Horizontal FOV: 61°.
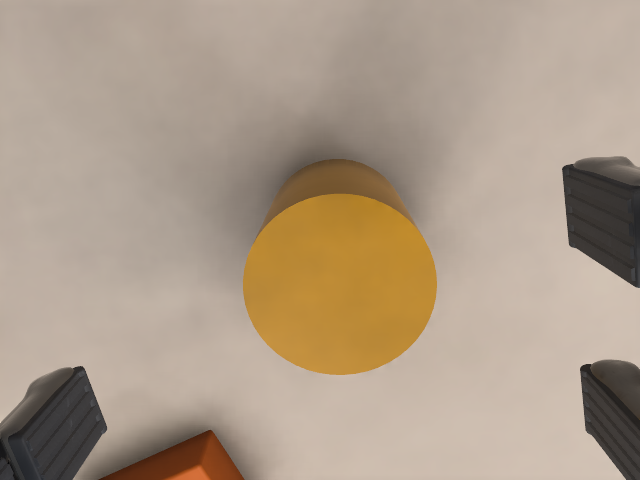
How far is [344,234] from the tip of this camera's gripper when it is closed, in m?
0.048

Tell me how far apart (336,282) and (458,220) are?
9.9cm

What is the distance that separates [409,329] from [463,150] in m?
0.101

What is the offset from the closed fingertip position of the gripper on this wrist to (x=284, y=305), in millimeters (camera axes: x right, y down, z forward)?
(-14, -7, 43)

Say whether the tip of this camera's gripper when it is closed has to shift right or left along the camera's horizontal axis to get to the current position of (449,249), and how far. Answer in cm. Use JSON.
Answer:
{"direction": "right", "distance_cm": 6.1}

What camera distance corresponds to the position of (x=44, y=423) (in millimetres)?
124

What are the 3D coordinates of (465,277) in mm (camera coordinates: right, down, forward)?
(72, 18, 268)

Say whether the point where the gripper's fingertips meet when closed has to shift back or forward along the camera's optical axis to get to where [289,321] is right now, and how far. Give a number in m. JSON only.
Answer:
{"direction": "forward", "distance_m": 0.045}

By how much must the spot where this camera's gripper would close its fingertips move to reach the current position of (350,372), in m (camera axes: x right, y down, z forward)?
(0.009, 0.018, 0.050)

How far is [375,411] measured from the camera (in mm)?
290

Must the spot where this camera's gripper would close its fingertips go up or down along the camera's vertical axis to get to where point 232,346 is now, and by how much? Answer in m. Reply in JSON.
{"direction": "down", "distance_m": 0.025}

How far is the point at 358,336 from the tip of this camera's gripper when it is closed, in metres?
0.048

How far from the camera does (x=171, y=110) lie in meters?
0.248

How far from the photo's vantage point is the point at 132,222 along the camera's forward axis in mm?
263

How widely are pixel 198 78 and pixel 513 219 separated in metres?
0.160

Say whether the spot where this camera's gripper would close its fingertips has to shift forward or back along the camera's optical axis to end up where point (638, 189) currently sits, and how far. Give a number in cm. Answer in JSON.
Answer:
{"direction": "back", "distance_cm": 4.4}

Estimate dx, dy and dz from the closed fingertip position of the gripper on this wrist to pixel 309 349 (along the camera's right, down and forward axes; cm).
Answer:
(-0.6, 0.9, 4.8)

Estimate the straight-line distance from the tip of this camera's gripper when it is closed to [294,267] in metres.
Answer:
0.045

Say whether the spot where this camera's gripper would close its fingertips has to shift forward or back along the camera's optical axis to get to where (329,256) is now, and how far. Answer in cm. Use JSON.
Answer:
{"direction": "forward", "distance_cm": 3.8}

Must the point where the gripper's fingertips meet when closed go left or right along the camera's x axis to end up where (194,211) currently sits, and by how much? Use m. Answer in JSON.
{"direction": "left", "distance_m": 0.062}
